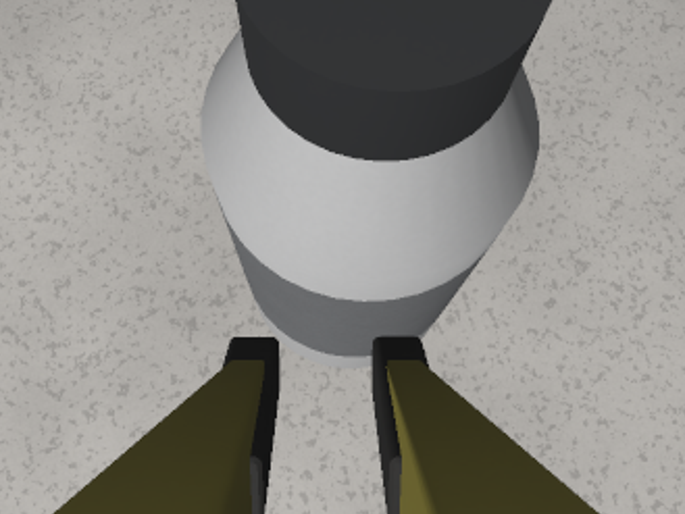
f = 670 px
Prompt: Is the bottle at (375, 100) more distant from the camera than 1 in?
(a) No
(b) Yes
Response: (b) Yes

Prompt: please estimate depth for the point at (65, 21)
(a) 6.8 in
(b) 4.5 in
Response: (a) 6.8 in

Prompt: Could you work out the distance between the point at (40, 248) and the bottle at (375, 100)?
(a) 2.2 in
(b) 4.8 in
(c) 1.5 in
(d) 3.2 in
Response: (b) 4.8 in

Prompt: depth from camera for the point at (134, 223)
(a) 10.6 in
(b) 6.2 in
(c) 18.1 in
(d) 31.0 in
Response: (b) 6.2 in

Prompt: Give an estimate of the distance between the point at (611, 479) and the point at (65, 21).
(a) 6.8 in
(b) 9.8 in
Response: (a) 6.8 in

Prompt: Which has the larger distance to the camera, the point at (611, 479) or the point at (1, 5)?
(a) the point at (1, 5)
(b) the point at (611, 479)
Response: (a) the point at (1, 5)

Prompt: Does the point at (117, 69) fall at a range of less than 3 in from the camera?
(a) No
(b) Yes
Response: (a) No

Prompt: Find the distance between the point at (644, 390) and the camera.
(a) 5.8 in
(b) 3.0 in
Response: (a) 5.8 in

